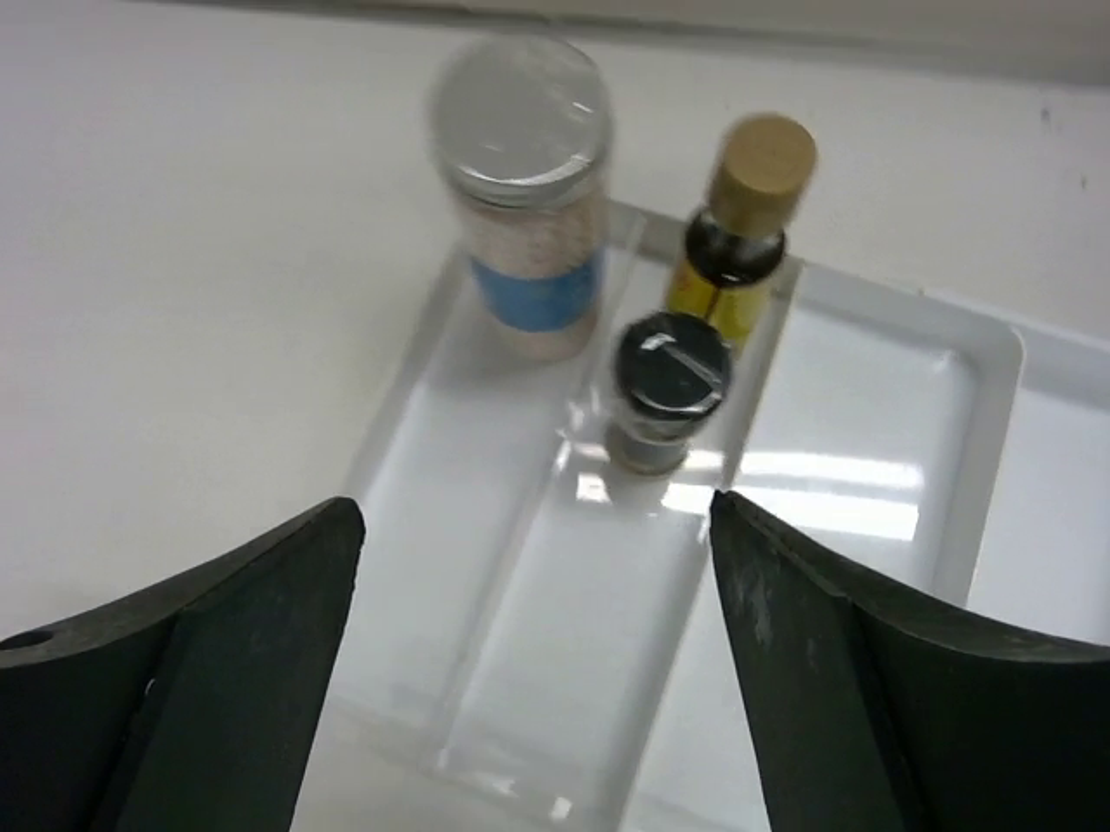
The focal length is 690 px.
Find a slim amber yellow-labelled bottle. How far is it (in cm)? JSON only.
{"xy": [734, 252], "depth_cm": 23.5}
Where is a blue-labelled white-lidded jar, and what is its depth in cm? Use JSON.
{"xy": [522, 125], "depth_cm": 20.8}
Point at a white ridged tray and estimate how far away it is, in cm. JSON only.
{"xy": [533, 680], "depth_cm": 30.4}
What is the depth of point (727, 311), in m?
0.257
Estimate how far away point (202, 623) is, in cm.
8.5
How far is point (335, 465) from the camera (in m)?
0.339
